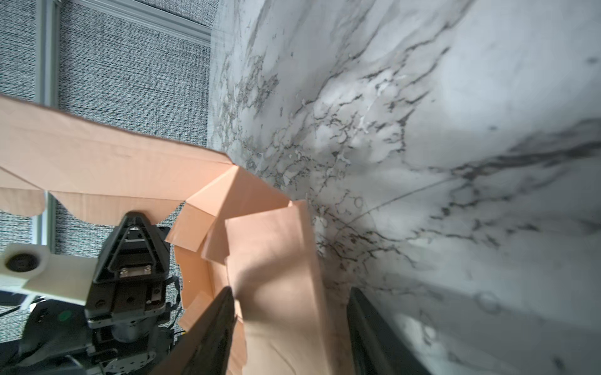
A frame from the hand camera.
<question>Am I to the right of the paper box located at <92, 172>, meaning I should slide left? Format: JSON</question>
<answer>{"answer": true}</answer>
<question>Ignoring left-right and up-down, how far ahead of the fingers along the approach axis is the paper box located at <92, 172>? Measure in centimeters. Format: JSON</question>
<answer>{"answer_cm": 6.4}</answer>
